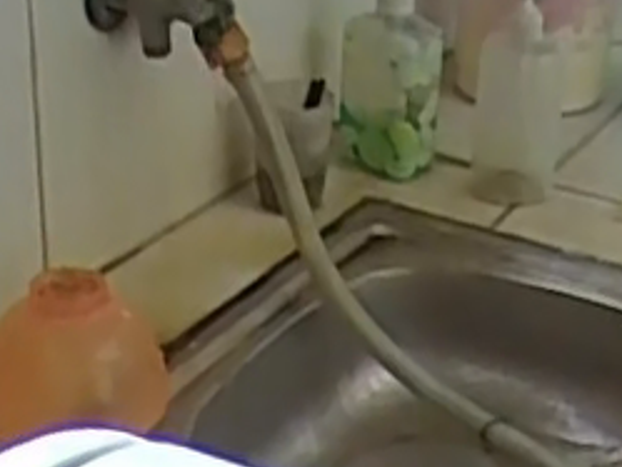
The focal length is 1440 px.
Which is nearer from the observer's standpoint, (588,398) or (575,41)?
(588,398)

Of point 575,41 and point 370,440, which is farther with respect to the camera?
point 575,41

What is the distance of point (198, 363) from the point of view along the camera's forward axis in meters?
0.98

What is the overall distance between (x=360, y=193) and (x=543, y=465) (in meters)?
0.30

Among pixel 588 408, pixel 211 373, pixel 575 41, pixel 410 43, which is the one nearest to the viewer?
pixel 211 373

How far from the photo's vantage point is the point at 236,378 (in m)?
1.00

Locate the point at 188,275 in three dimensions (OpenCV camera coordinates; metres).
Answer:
(-0.093, 0.032, 1.101)

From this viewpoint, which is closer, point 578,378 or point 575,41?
point 578,378

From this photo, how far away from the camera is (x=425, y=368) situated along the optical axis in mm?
1102

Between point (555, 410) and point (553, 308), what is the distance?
81 mm

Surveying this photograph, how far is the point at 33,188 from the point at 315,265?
0.743 ft

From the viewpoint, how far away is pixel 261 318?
1.04 m

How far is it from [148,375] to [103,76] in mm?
238

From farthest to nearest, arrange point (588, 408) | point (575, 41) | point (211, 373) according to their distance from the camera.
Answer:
point (575, 41) > point (588, 408) > point (211, 373)

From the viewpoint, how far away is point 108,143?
1.10 meters

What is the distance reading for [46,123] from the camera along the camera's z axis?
1.08 metres

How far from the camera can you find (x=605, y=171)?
1.25 metres

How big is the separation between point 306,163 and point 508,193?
17.9cm

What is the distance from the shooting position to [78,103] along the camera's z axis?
3.507 feet

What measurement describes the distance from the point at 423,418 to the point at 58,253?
1.085ft

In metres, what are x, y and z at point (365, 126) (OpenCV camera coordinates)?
(0.048, -0.093, 1.250)

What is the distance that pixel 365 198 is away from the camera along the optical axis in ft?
4.00

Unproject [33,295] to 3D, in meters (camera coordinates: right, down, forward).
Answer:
(-0.169, 0.038, 0.892)
